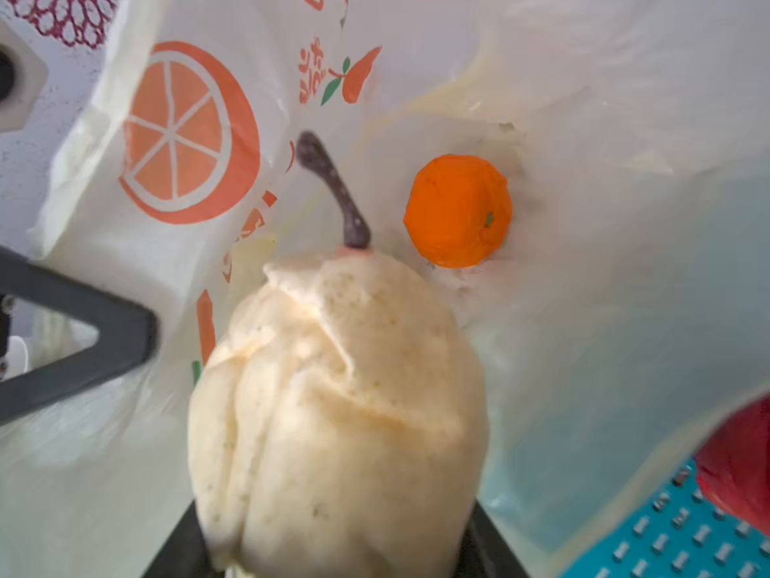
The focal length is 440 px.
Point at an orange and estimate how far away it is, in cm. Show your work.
Pixel: (460, 206)
Edges: (410, 198), (508, 225)
Span in pixels = √((508 - 410)² + (225 - 198)²) = 102 px
Real span ≈ 6.5 cm
Distance = focal length × real span / span in pixels = 440 × 6.5 / 102 = 28.0 cm
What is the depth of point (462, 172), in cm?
27.1
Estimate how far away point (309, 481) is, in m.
0.070
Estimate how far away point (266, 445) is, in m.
0.073
